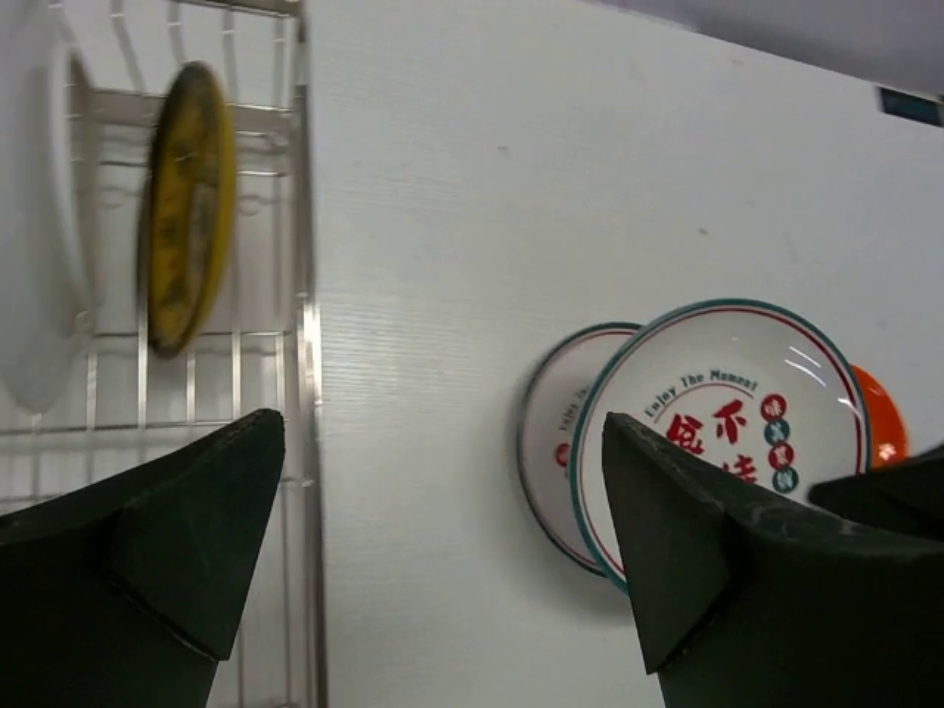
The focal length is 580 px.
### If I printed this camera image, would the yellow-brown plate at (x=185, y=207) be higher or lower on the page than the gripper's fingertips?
higher

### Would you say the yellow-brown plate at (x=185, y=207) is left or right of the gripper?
left

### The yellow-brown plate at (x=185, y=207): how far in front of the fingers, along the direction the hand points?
0.200m

